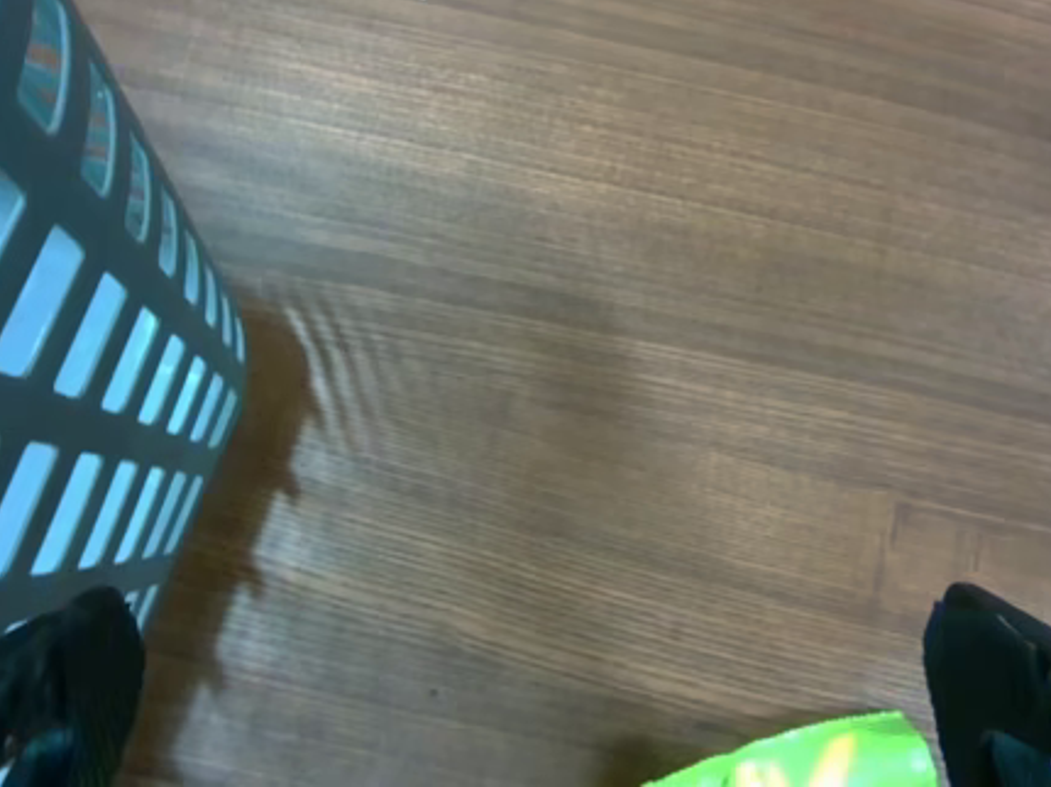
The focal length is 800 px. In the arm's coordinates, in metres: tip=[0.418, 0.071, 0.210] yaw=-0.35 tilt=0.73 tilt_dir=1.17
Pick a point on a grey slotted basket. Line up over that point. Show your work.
Grey slotted basket: pixel (1, 348)
Spot straight below the gripper: (504, 588)
Offset right in the image ≈ -0.086 m
Offset up in the image ≈ 0.041 m
Image right, in the arm's axes = (cos(yaw), sin(yaw)) = (cos(-0.35), sin(-0.35)) = (0.939, -0.343)
Image up, in the arm's axes = (-sin(yaw), cos(yaw)) = (0.343, 0.939)
Move = offset right × image right + offset up × image up = -0.086 × (0.939, -0.343) + 0.041 × (0.343, 0.939) = (-0.067, 0.068) m
Target = tip + move = (0.418, 0.071) + (-0.067, 0.068) = (0.351, 0.139) m
Distance to move = √((-0.067)² + 0.068²) = 0.095 m
Lined up before moving (within 0.02 m)? 0.095 ≥ 0.02, so no
